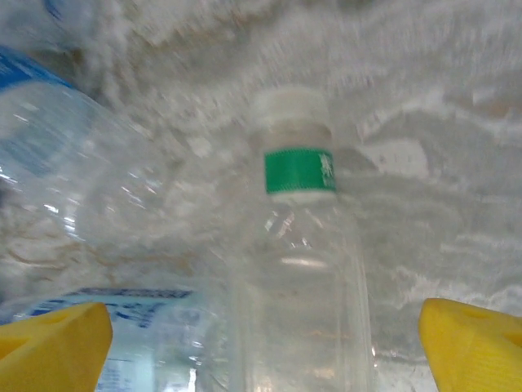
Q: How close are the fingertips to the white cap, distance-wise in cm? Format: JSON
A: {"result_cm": 9.1}
